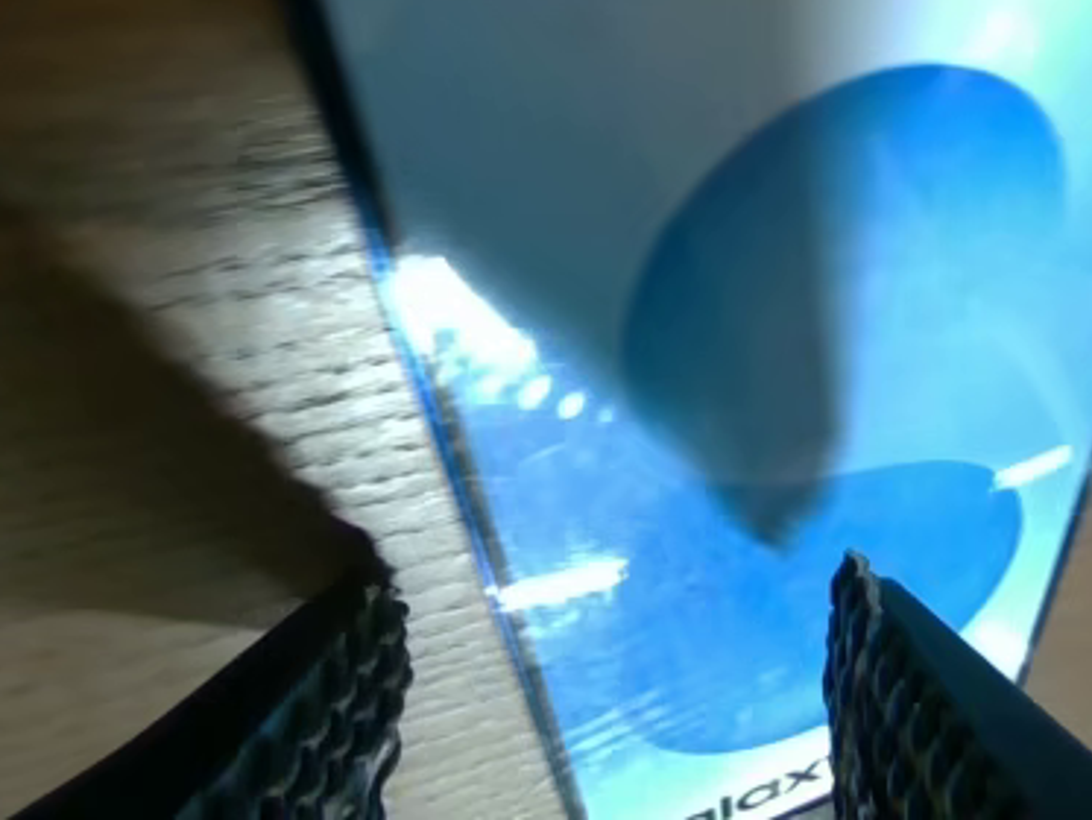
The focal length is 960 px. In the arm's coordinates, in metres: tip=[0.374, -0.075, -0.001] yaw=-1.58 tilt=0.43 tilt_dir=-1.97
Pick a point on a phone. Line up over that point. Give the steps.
Phone: at (765, 30)
Going straight down, the gripper lands at: (597, 605)
Error right in the picture ≈ 0.010 m
Error up in the picture ≈ 0.061 m
Picture right, in the arm's axes = (cos(yaw), sin(yaw)) = (cos(-1.58), sin(-1.58)) = (-0.009, -1.000)
Picture up, in the arm's axes = (-sin(yaw), cos(yaw)) = (1.000, -0.009)
Move = error right × picture right + error up × picture up = 0.010 × (-0.009, -1.000) + 0.061 × (1.000, -0.009) = (0.061, -0.011) m
Target = tip + move = (0.374, -0.075) + (0.061, -0.011) = (0.435, -0.086) m
Distance to move = √(0.061² + (-0.011)²) = 0.062 m
Already lined up (within 0.02 m)? 0.062 ≥ 0.02, so no
